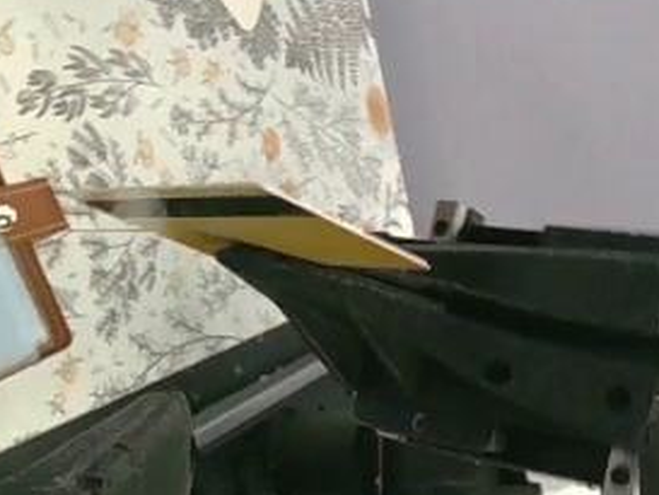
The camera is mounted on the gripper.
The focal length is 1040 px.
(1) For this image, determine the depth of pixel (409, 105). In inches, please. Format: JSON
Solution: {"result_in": 33.8}
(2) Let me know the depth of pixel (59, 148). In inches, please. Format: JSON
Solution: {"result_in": 19.3}
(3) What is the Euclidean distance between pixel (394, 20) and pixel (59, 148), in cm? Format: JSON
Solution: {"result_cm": 42.6}
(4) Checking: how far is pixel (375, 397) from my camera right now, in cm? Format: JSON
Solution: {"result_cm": 31.6}
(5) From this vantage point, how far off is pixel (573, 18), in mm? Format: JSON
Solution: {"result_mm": 791}
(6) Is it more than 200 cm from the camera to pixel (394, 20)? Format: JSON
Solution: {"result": false}
